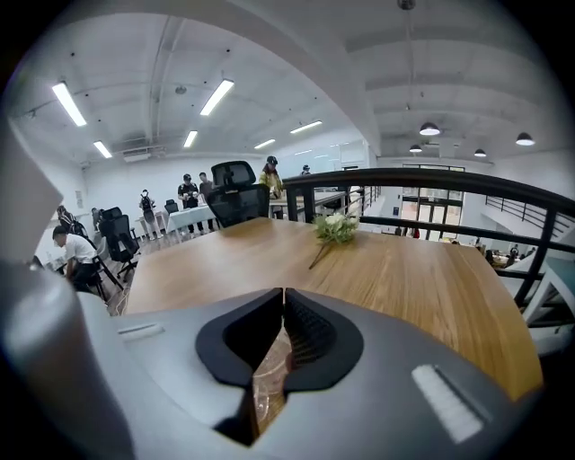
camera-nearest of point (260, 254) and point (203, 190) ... point (260, 254)
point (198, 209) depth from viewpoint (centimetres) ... 257
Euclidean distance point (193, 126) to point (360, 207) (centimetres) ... 618
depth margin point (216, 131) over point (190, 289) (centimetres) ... 445
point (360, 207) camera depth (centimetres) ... 290
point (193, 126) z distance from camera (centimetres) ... 377
